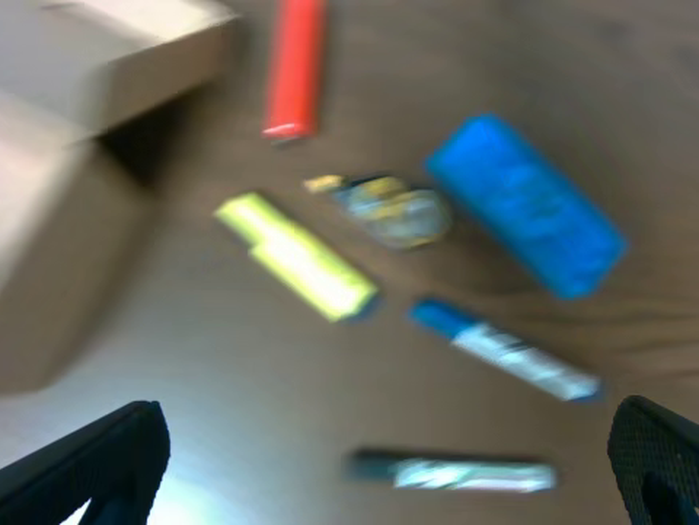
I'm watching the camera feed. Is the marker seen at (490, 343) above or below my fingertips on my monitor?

above

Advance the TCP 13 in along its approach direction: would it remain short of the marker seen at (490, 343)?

nope

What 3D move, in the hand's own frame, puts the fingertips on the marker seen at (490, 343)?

right 2.8 in, down 4.5 in and forward 7.8 in

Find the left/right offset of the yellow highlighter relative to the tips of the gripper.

left 2.5 in

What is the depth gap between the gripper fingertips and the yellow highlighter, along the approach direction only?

8.5 in

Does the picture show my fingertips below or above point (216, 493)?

above

